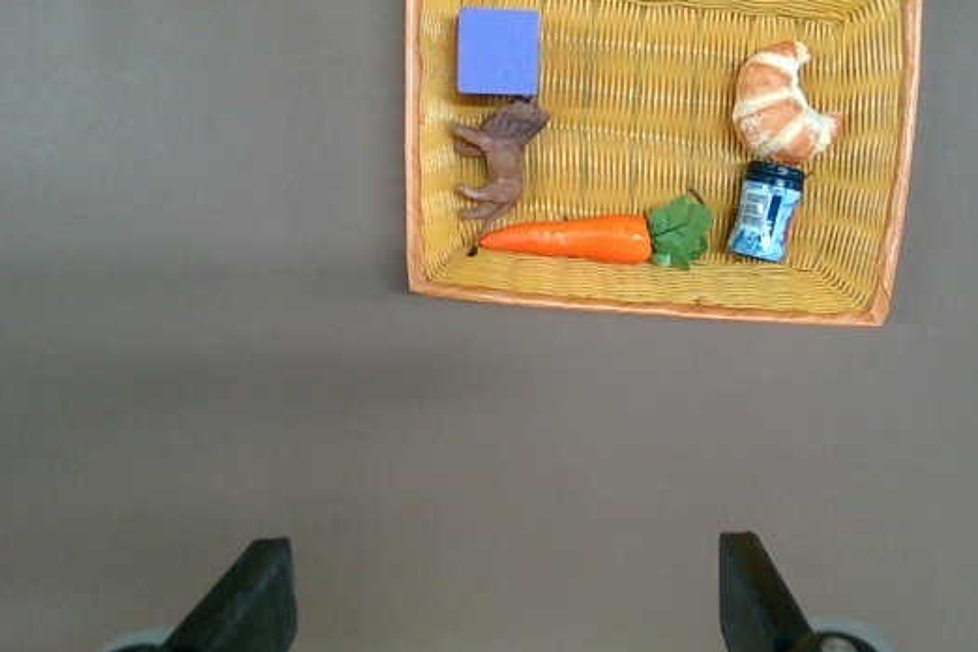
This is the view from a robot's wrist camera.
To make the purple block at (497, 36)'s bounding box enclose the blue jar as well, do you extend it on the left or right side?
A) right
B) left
A) right

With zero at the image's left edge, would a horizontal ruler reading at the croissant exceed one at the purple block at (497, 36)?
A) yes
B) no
A) yes

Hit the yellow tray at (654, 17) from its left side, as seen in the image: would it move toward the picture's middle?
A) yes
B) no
B) no

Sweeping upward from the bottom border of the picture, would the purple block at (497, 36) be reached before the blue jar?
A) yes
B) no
B) no

